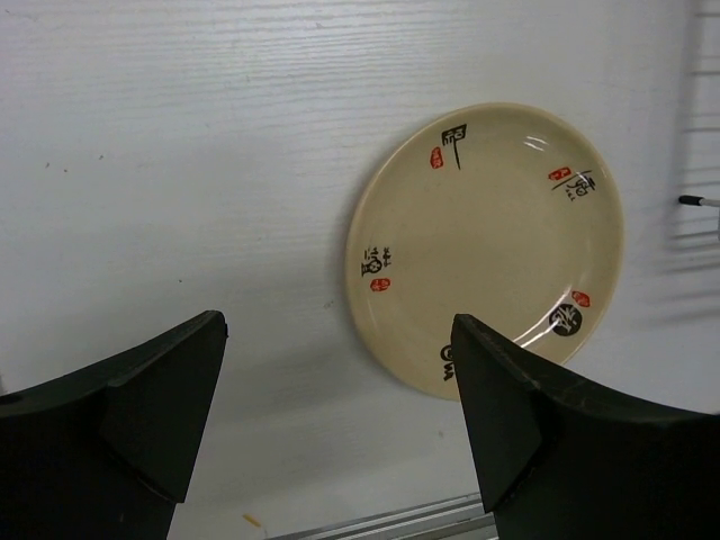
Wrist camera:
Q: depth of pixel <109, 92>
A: The estimated depth of pixel <109, 92> from the camera is 18.6 cm.
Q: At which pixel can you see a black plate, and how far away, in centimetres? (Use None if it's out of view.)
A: None
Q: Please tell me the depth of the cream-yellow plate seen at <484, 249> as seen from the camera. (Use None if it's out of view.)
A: The cream-yellow plate seen at <484, 249> sits 23.3 cm from the camera.
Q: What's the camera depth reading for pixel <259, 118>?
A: The picture puts pixel <259, 118> at a depth of 20.0 cm.
